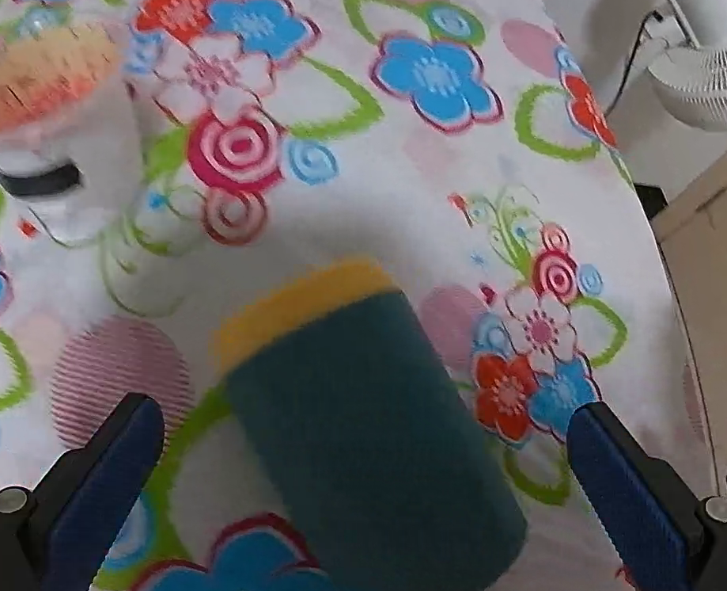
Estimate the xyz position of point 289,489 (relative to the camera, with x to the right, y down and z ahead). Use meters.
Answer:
(-0.022, 0.058, 0.135)

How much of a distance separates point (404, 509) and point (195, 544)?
84 mm

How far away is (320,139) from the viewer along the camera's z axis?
228 millimetres

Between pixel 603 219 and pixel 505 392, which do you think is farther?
pixel 603 219

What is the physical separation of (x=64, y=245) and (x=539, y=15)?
14.47 inches

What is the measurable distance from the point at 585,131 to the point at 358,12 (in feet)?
0.543

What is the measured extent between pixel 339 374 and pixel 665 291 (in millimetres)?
212

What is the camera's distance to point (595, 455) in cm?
9.6

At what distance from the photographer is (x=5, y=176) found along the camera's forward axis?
0.136 m

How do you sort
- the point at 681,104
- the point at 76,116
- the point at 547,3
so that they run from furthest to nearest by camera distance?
the point at 547,3 → the point at 681,104 → the point at 76,116

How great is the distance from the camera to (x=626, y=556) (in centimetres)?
7.7

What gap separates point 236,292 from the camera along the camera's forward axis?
0.191 m

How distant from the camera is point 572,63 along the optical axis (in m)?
0.306

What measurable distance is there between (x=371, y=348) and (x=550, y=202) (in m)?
0.163

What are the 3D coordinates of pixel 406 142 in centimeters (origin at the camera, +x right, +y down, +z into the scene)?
(2.2, -7.8, 23.8)

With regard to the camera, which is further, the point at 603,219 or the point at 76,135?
the point at 603,219

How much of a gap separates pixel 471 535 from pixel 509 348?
0.102 meters

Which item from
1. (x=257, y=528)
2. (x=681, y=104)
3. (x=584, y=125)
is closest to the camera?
(x=257, y=528)

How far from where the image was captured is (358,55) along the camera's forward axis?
10.15 inches

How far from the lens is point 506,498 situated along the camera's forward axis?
133 millimetres

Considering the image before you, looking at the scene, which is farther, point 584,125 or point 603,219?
point 584,125

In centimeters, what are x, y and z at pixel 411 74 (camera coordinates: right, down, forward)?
(2.8, -12.7, 26.0)

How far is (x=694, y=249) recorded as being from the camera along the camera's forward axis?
3.580ft
